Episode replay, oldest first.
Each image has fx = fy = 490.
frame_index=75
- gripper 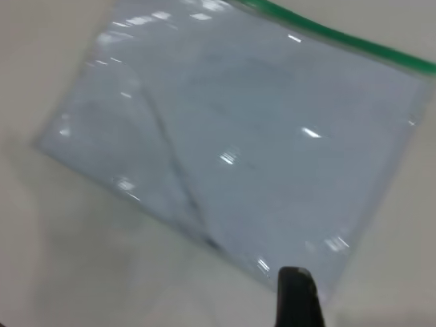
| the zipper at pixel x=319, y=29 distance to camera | 45.3 cm |
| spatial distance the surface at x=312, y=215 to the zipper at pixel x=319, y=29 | 17.4 cm |
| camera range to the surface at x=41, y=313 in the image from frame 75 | 43.3 cm |
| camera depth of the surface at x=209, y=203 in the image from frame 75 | 42.6 cm |
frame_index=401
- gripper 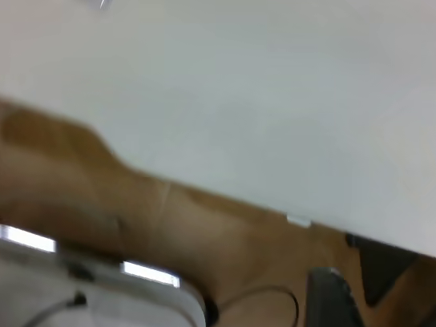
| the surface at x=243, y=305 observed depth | 118.8 cm |
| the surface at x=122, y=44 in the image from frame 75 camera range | 49.0 cm |
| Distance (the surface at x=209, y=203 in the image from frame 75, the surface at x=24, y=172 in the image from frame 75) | 18.9 cm |
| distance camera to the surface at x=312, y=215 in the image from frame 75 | 40.5 cm |
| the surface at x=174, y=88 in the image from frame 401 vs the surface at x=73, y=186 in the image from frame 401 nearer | The surface at x=174, y=88 in the image from frame 401 |
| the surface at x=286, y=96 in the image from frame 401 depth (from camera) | 42.7 cm |
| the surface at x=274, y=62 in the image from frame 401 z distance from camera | 42.8 cm |
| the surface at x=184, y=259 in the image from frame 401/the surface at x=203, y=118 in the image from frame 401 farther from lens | The surface at x=184, y=259 in the image from frame 401 |
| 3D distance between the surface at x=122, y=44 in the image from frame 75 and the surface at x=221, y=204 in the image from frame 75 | 19.6 cm |
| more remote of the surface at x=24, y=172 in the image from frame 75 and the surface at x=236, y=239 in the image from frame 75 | The surface at x=24, y=172 in the image from frame 75 |
